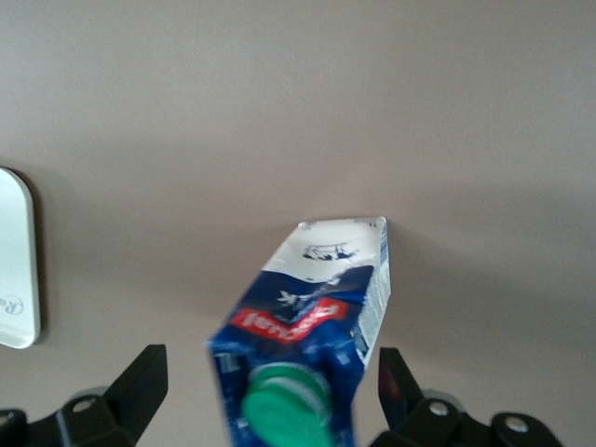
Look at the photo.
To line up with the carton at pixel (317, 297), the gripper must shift right.
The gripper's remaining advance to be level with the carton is 1.3 cm.
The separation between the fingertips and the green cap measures 4.3 cm.
